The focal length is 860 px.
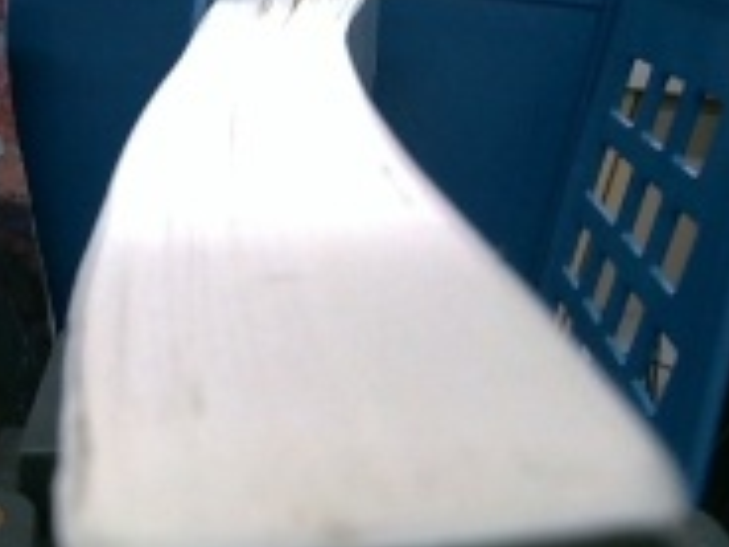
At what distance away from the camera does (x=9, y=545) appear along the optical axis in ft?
0.231

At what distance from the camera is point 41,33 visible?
0.671 feet

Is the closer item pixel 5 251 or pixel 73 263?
pixel 5 251

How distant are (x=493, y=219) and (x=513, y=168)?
0.045ft

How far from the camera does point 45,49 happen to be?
0.206 metres

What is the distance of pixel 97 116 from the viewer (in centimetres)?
21.3

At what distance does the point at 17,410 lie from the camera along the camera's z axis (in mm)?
192

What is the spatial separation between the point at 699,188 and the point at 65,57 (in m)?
0.143

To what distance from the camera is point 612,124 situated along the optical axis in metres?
0.200

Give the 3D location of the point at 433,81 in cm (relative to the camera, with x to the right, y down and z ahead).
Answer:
(1.5, -4.5, 21.6)

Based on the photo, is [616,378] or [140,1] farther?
[140,1]

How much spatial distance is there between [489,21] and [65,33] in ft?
0.330

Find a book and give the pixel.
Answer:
[334, 445]

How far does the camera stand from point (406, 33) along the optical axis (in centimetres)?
21.1

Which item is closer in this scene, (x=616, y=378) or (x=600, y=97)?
(x=616, y=378)

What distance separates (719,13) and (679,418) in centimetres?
6.7

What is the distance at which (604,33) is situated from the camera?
212 mm

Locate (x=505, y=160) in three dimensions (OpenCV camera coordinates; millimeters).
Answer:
(33, -27, 223)
